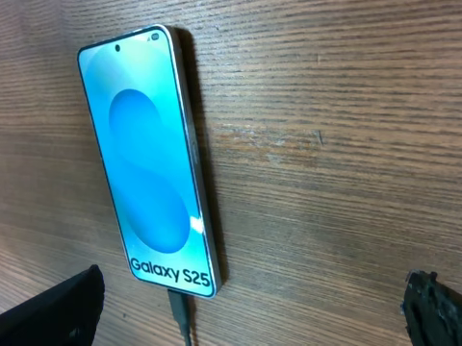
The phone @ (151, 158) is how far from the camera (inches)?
About 6 in.
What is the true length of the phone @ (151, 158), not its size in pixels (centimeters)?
My estimate is 14 cm.
